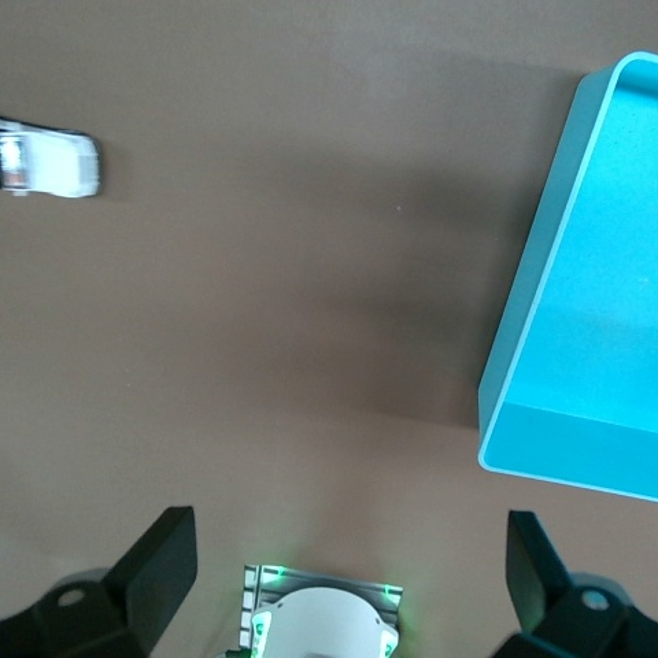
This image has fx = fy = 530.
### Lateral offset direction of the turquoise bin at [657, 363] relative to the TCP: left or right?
Right.

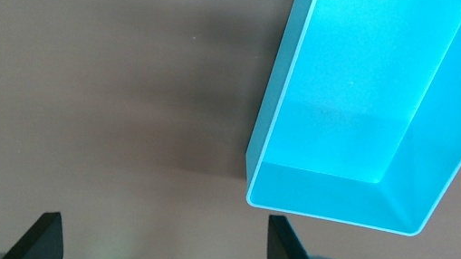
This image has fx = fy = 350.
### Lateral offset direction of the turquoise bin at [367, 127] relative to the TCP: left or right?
Right.

